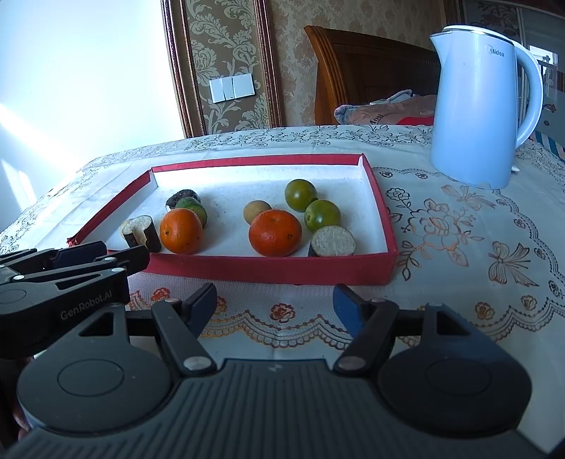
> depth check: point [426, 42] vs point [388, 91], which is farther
Point [426, 42]
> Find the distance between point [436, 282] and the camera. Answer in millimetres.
179 millimetres
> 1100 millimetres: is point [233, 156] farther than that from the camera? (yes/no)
No
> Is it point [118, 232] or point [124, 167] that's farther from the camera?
Point [124, 167]
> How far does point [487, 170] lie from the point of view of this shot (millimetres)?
280 millimetres
